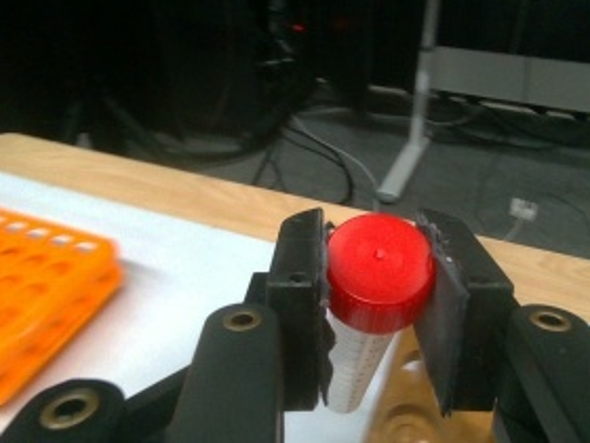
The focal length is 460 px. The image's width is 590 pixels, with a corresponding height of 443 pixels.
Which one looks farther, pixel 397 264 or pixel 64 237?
pixel 64 237

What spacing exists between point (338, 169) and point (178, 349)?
1416 mm

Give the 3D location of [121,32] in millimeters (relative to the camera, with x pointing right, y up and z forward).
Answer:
(-538, 587, 1459)

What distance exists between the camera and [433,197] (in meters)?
1.518

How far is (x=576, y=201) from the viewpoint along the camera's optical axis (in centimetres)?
145.9

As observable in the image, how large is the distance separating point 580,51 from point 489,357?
1.917 metres

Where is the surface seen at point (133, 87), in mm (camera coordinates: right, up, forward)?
(-537, 449, 1570)

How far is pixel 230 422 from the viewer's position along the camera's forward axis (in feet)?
0.165

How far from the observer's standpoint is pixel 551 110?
190.7 centimetres

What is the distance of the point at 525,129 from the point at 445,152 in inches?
16.29

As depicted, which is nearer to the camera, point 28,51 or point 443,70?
point 28,51

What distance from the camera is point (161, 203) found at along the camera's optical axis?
491 millimetres

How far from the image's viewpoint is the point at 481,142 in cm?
178.2

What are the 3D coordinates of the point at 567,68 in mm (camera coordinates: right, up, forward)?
(847, 475, 1366)

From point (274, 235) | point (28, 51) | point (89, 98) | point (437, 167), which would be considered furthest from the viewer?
point (437, 167)

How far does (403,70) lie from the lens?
6.730 ft

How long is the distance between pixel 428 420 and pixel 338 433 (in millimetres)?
100

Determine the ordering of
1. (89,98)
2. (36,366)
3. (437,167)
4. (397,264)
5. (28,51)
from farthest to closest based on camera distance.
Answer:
1. (437,167)
2. (89,98)
3. (28,51)
4. (36,366)
5. (397,264)

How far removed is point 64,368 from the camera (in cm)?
31.3

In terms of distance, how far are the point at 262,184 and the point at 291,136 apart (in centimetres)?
36.4

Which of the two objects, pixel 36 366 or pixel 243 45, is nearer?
pixel 36 366

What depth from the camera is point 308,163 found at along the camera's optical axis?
68.15 inches

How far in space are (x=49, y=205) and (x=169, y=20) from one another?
113.3 centimetres
